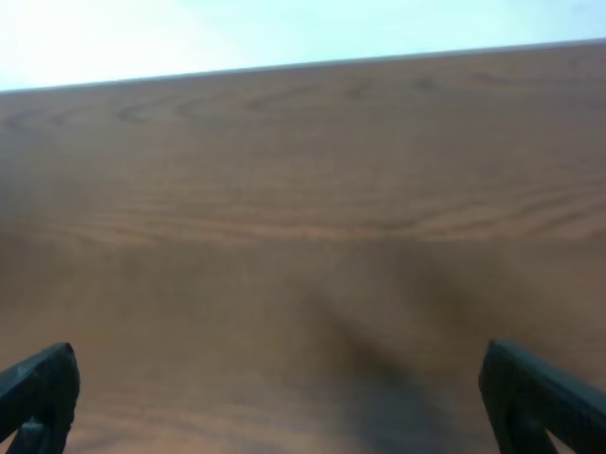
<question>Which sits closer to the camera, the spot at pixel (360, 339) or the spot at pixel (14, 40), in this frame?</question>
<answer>The spot at pixel (360, 339).</answer>
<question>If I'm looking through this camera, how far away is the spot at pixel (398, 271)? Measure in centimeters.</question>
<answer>Approx. 35.9 centimetres.</answer>
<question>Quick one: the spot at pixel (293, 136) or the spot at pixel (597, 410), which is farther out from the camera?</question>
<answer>The spot at pixel (293, 136).</answer>
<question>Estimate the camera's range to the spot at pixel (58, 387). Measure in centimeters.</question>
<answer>Approx. 8.7 centimetres.</answer>
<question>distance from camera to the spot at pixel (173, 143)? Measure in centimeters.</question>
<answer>Approx. 52.3 centimetres.</answer>
